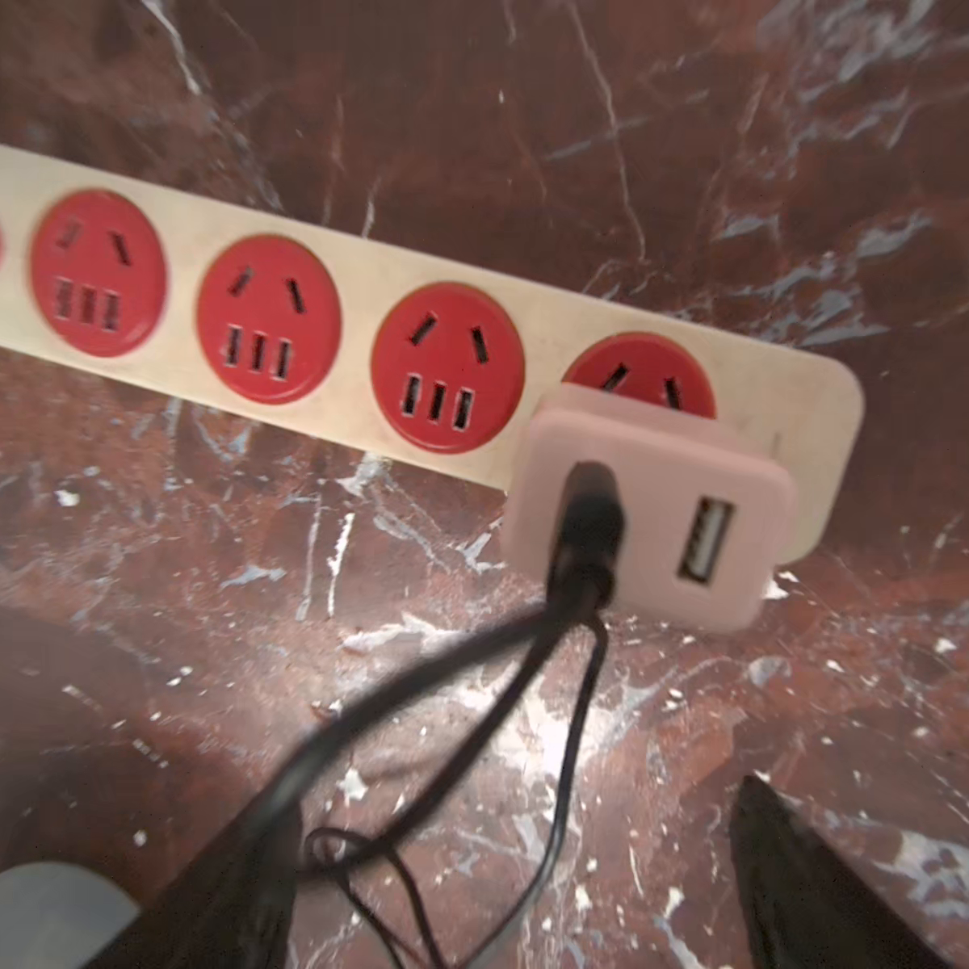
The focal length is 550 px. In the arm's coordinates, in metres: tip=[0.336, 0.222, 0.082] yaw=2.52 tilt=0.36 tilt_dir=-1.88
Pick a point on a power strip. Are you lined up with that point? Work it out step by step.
Power strip: pixel (785, 395)
Going straight down, the gripper lands at: (542, 637)
Gap right in the image ≈ 0.055 m
Gap up in the image ≈ 0.067 m
Image right, in the arm's axes = (cos(yaw), sin(yaw)) = (cos(2.52), sin(2.52)) = (-0.813, 0.582)
Image up, in the arm's axes = (-sin(yaw), cos(yaw)) = (-0.582, -0.813)
Move = gap right × image right + gap up × image up = 0.055 × (-0.813, 0.582) + 0.067 × (-0.582, -0.813) = (-0.084, -0.022) m
Goal = tip + move = (0.336, 0.222) + (-0.084, -0.022) = (0.252, 0.200) m
Length of the move = √((-0.084)² + (-0.022)²) = 0.087 m
Lined up (within 0.02 m)? 0.087 ≥ 0.02, so no
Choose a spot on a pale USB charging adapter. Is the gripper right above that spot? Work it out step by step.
Pale USB charging adapter: pixel (710, 496)
Going straight down, the gripper lands at: (542, 637)
Gap right in the image ≈ 0.029 m
Gap up in the image ≈ 0.051 m
Image right, in the arm's axes = (cos(yaw), sin(yaw)) = (cos(2.52), sin(2.52)) = (-0.813, 0.582)
Image up, in the arm's axes = (-sin(yaw), cos(yaw)) = (-0.582, -0.813)
Move = gap right × image right + gap up × image up = 0.029 × (-0.813, 0.582) + 0.051 × (-0.582, -0.813) = (-0.053, -0.025) m
Goal = tip + move = (0.336, 0.222) + (-0.053, -0.025) = (0.283, 0.197) m
Length of the move = √((-0.053)² + (-0.025)²) = 0.059 m
Lined up (within 0.02 m)? 0.059 ≥ 0.02, so no
